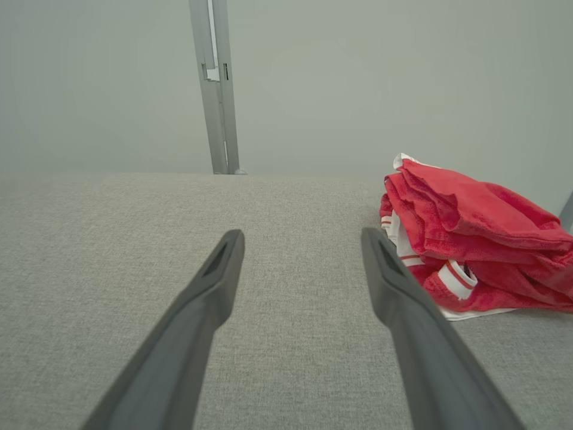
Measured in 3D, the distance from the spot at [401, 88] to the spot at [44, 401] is 767 mm.
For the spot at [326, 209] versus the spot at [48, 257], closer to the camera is the spot at [48, 257].
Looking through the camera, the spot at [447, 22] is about 600 mm away.
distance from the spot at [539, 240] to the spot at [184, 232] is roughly 314 mm
